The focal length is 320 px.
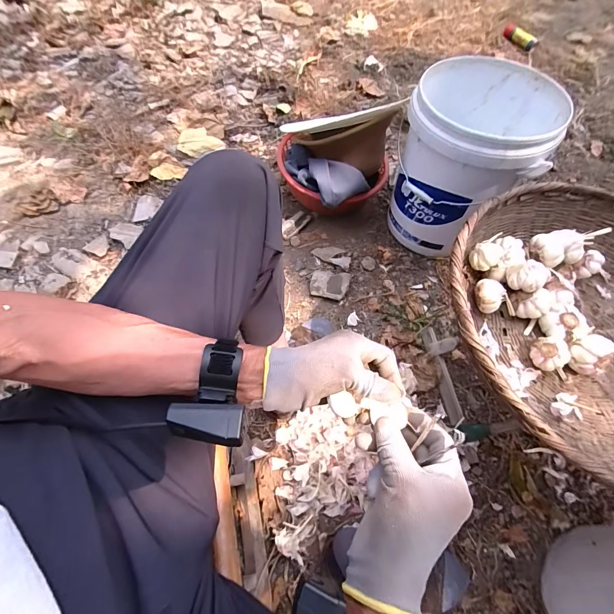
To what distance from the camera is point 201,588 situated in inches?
11.58

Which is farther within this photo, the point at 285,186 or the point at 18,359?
the point at 285,186

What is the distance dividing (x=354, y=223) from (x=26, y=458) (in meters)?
0.906

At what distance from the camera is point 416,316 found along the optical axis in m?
0.841

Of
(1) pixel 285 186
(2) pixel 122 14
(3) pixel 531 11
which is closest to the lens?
(1) pixel 285 186

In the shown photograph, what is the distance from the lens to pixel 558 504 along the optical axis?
0.666 m

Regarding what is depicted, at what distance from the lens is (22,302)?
28.1 cm

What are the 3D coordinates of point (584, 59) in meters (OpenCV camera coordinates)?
(1.301, -1.161, 1.506)

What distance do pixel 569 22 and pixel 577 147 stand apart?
0.980m

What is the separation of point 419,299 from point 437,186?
0.948ft

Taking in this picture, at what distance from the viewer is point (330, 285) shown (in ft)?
2.857

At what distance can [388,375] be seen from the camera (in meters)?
0.346

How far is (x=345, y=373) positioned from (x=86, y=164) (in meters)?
1.181

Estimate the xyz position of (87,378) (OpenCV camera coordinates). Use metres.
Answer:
(-0.200, 0.065, 0.292)

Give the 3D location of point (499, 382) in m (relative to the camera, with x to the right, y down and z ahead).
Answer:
(0.211, 0.083, 0.353)

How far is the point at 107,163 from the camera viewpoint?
3.421 feet

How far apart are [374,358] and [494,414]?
1.881 feet

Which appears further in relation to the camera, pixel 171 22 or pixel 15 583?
pixel 171 22

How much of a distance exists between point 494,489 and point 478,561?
138 millimetres

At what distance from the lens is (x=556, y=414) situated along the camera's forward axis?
0.432m

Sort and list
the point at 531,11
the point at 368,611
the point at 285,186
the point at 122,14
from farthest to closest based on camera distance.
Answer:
the point at 531,11, the point at 122,14, the point at 285,186, the point at 368,611

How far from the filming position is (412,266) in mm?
934
